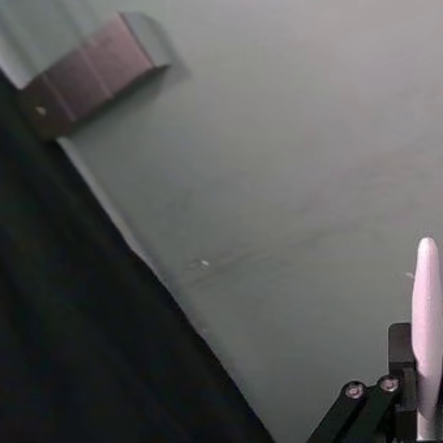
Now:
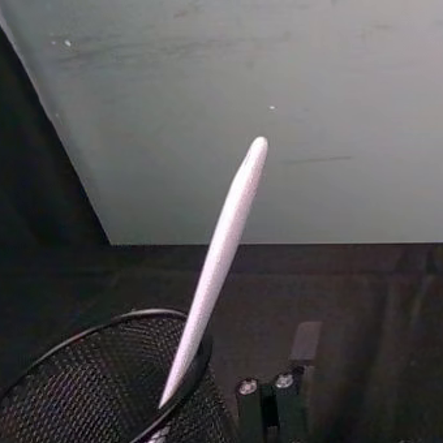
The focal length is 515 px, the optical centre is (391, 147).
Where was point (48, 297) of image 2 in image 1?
out of view
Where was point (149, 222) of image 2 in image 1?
[308, 412]
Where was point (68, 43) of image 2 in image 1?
[205, 263]
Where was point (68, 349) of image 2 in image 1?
out of view
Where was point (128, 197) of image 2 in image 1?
[283, 392]
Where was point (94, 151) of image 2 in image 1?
[244, 355]
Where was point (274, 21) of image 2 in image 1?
[389, 194]
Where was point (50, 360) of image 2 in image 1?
out of view
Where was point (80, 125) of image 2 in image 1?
[226, 333]
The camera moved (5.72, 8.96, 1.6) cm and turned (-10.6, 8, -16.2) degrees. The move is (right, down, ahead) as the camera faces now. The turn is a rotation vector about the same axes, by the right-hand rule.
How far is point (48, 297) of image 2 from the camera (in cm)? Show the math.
Same point in image 1: out of view, so can't triangulate
Estimated depth ~ 45.1 cm
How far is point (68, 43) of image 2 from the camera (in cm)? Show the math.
Same point in image 1: (205, 263)
Lens distortion: small
With the camera's turn undone = (205, 263) rotated by (10.6, -8, 16.2) degrees = (110, 102)
Shift in y = 102 - 43 = 59 px
Pixels from centre = 102 - 147 = -45 px
Depth = (focal length * move down - pixels from centre * move ahead) / shift = (515 * 8.96 - (-45) * 1.6) / 59 = (4614.4 - (-72)) / 59 = 4686.4 / 59 = 79.4 cm
